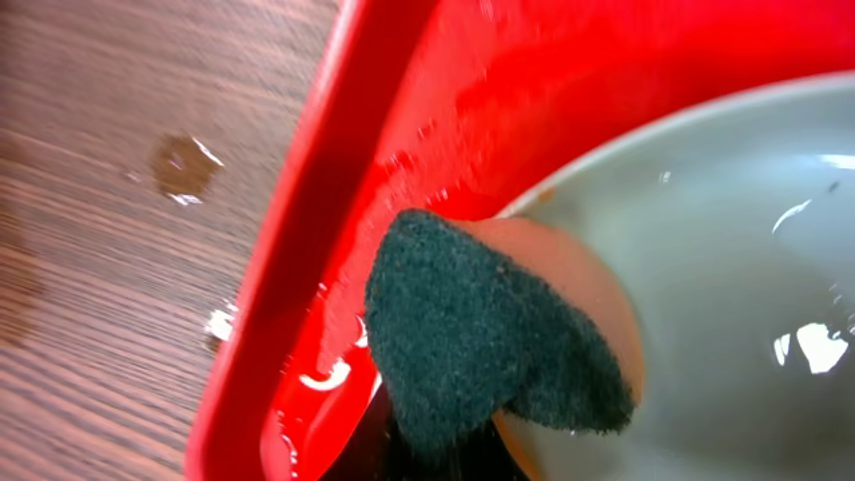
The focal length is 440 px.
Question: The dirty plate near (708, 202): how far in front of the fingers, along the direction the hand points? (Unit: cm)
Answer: 1.7

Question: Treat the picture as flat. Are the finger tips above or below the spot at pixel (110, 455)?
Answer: above

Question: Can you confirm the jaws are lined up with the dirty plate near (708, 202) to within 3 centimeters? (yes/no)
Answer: no

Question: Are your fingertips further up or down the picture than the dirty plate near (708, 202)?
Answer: down

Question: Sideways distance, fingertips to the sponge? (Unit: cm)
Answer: right by 1.0

